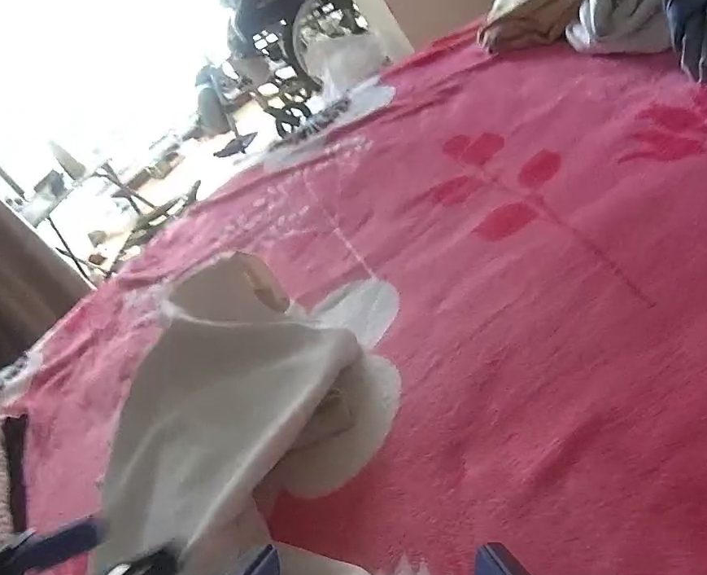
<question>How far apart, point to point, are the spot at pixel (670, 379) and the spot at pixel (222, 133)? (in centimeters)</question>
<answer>223</answer>
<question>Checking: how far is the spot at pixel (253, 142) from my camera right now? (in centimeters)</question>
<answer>233</answer>
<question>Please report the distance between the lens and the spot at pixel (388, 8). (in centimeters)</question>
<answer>163</answer>
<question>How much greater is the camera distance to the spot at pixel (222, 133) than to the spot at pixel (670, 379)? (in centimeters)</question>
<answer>203</answer>
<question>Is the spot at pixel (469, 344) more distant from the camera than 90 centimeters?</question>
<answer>No</answer>
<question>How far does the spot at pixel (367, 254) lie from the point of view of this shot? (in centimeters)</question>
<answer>52</answer>
